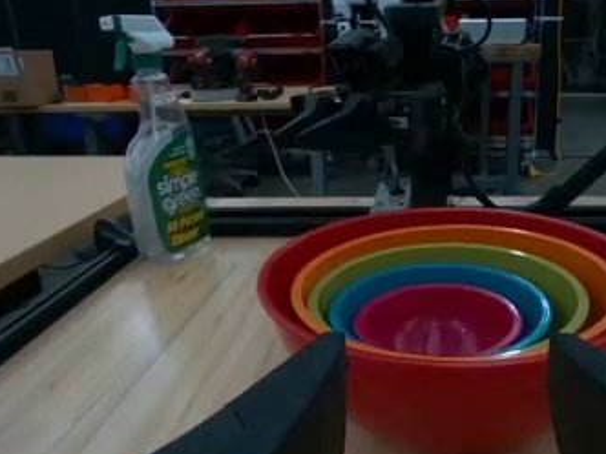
Relative to the camera, the surface at (314, 62) sits at a depth of 370 centimetres.
The surface at (8, 436) sits 45 centimetres from the camera.
How much farther the surface at (79, 99) is than the surface at (103, 349) from the camera: 254 centimetres.
The range offset of the surface at (599, 227) beyond the surface at (528, 263) is 28 centimetres.
In camera coordinates, the surface at (141, 135) has a depth of 72 centimetres.
As the crow flies, the surface at (103, 349) to the surface at (528, 263) is 38 centimetres.
